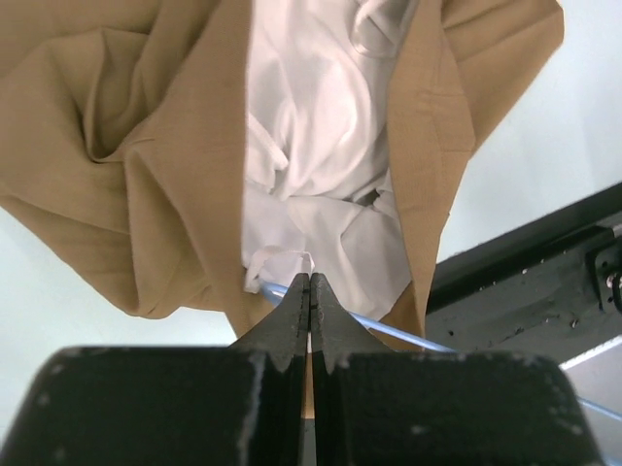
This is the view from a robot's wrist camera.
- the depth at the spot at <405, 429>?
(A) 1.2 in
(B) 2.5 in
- A
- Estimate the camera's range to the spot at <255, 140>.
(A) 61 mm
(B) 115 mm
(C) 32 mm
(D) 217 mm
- D
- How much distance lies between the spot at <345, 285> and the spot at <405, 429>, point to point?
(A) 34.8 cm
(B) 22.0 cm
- B
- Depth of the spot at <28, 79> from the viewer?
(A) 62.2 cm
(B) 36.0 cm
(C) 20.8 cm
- C
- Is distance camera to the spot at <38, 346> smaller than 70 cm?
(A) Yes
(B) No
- A
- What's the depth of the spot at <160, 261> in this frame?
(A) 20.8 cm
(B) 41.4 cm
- A
